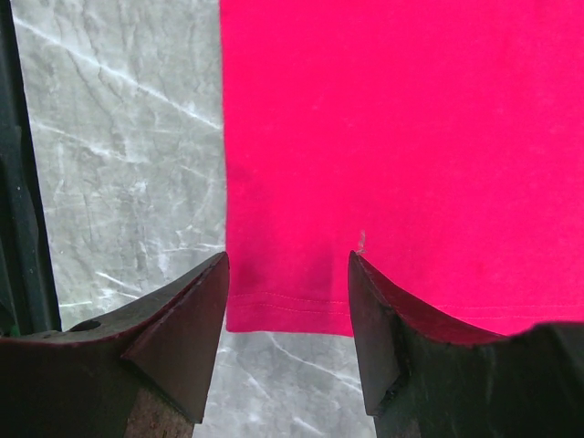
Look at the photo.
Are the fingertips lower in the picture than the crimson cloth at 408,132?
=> Yes.
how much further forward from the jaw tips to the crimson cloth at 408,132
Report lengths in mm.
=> 55 mm.
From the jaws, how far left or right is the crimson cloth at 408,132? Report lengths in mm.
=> 55 mm right.
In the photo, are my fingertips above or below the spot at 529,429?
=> Above.
